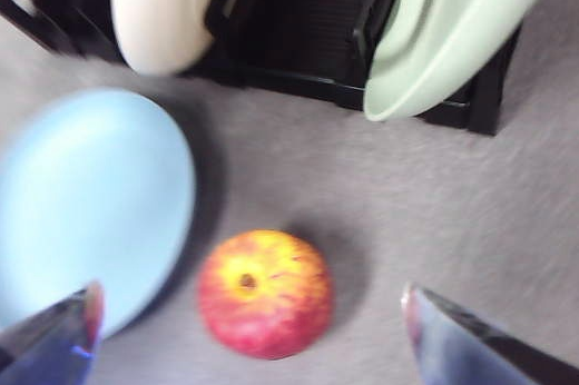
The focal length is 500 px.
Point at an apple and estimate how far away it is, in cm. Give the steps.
Pixel: (263, 282)
Edges: (198, 294), (331, 294)
Size in the image = 331 - 198 = 133 px
Real size ~ 7.0 cm
Depth = focal length * real size / size in the image = 500 * 7.0 / 133 = 26.3 cm
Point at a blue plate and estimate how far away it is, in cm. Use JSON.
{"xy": [89, 198], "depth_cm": 39.7}
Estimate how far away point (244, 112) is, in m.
0.374
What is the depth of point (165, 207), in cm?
36.3
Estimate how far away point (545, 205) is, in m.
0.278
